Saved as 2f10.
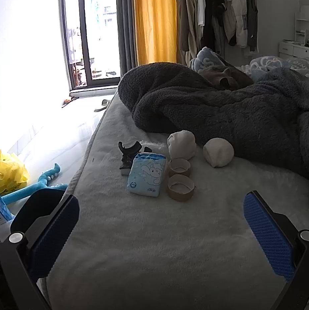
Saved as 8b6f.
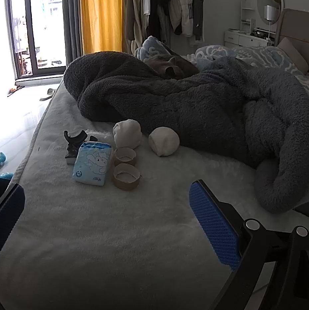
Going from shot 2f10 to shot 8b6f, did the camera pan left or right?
right
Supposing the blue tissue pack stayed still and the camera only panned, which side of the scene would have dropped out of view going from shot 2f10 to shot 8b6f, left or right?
left
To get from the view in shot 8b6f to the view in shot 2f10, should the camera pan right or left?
left
